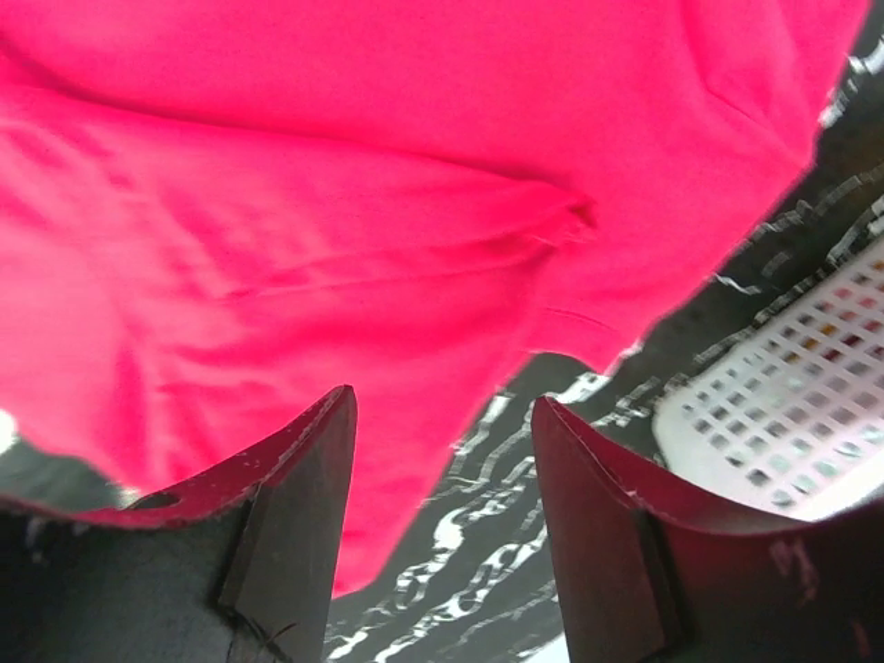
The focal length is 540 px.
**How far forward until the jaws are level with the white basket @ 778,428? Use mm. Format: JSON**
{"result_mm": 39}

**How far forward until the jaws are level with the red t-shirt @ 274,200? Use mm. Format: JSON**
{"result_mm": 67}

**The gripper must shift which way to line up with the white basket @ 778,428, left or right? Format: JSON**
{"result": "right"}

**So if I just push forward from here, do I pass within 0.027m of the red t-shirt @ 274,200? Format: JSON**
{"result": false}

